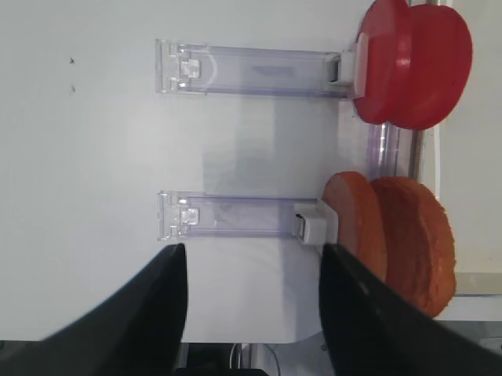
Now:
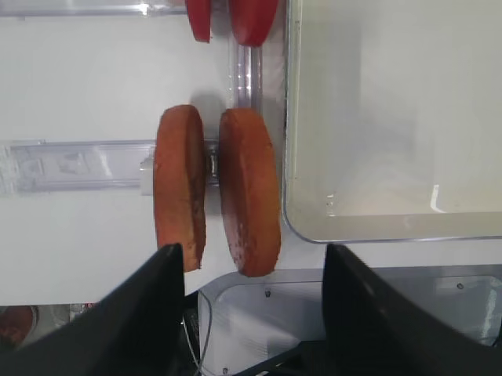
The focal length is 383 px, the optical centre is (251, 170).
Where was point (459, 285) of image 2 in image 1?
out of view
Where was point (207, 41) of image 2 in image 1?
[379, 123]
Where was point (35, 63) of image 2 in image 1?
[211, 129]
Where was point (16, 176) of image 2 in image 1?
[177, 222]
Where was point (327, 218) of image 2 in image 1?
hidden
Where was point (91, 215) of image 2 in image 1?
[233, 259]
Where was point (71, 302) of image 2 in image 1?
[201, 341]
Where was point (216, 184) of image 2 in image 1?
hidden
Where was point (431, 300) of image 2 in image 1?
hidden
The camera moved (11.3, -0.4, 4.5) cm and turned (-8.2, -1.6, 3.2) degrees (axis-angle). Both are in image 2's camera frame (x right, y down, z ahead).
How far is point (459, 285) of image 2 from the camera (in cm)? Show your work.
Match in image 1: out of view, so can't triangulate
Estimated depth ≈ 56.1 cm
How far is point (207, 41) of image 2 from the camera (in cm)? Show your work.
Match in image 1: (379, 123)
Lens distortion: small
With the camera's turn undone = (379, 123) rotated by (8.2, 1.6, -3.2) degrees = (391, 57)
Disparity in x = 391 - 207 = 184 px
Pixels from centre = 391 - 251 = 140 px
Depth = (focal length × move right - pixels from centre × move ahead) / disparity = (383 × 11.3 - 140 × 4.5) / 184 = (4327.9 - 630) / 184 = 3697.9 / 184 = 20.1 cm
